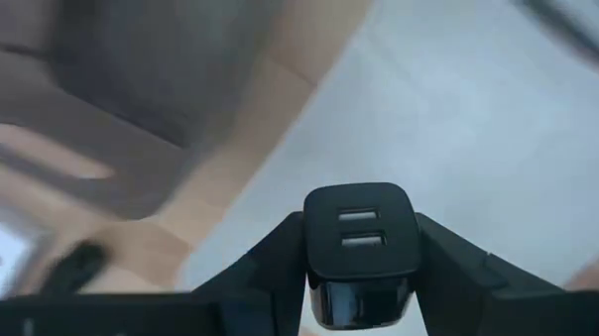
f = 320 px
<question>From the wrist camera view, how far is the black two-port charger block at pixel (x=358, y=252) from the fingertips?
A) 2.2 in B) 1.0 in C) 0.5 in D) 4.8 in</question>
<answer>B)</answer>
